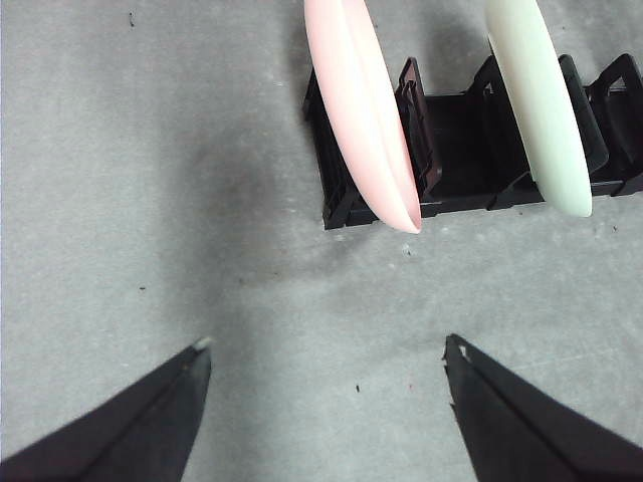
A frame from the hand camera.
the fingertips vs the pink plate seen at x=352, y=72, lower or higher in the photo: Lower.
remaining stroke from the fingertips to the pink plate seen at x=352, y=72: 15.6 cm.
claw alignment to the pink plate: Right 1.1 cm and up 7.0 cm.
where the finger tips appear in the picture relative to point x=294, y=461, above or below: Above.
